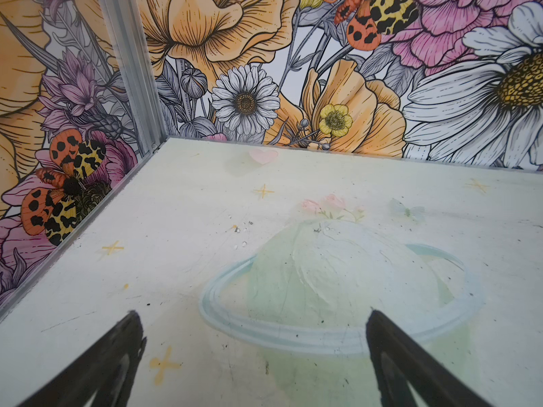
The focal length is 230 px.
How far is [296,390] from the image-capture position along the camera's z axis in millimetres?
173

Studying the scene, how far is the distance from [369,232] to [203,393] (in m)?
0.232

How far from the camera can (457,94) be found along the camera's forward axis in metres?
0.384

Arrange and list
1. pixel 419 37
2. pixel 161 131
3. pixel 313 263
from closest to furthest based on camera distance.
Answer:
pixel 313 263 → pixel 419 37 → pixel 161 131

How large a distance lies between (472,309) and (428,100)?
1.017 ft

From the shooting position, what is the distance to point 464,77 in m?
0.369

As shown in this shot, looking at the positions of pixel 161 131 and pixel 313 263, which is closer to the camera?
pixel 313 263

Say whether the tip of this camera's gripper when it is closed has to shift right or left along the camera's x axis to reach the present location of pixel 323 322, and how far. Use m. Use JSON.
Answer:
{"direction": "right", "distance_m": 0.053}

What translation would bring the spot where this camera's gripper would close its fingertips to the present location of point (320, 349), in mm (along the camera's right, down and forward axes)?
(47, 64, 99)

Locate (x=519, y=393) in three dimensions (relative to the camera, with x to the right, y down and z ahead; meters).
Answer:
(0.180, 0.130, 0.185)

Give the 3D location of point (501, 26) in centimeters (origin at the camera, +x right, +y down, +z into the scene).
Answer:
(31.4, -22.6, 32.8)

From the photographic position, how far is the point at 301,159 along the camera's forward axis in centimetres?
40.3

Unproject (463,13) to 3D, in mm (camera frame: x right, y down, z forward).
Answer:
(261, -244, 323)

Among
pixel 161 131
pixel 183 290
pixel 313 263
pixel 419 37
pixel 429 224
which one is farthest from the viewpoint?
pixel 161 131

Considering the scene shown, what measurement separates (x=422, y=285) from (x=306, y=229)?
0.127 m

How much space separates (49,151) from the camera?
0.883ft

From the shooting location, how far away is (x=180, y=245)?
26.0 centimetres

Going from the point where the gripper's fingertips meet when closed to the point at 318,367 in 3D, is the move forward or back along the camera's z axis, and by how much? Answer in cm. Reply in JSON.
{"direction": "forward", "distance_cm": 9.0}

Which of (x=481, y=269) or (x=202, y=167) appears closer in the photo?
(x=481, y=269)

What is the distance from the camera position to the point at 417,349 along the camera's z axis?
7.6 centimetres

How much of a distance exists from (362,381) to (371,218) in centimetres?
18.1

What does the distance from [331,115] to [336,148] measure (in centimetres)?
6.6

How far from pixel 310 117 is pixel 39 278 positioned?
435 mm

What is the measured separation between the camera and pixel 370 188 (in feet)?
1.168

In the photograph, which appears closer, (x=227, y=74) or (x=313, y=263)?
(x=313, y=263)

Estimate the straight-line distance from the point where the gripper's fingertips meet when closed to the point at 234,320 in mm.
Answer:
123

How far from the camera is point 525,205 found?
34.7cm
